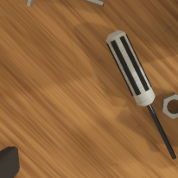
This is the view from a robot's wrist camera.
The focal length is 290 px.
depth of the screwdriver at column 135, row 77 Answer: 19.8 cm
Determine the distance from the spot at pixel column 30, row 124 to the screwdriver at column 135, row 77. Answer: 9.0 cm
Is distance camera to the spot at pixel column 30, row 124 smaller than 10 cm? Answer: No
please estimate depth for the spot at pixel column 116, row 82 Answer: 21.6 cm
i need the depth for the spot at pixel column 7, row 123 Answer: 23.5 cm
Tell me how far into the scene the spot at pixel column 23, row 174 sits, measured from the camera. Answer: 24.1 cm
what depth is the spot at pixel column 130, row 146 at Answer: 22.4 cm
